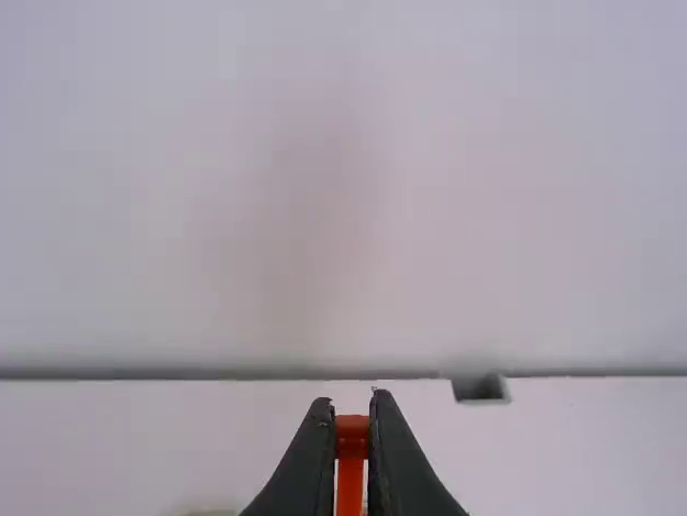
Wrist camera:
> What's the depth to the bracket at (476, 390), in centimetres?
Maybe 51.1 cm.
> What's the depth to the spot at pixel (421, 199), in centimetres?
Maybe 32.8 cm.
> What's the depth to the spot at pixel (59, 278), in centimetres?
Maybe 36.1 cm.
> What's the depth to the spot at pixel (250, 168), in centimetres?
Maybe 29.8 cm.
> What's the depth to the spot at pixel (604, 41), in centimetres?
Maybe 25.4 cm.
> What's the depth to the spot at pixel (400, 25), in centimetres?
Maybe 23.9 cm.
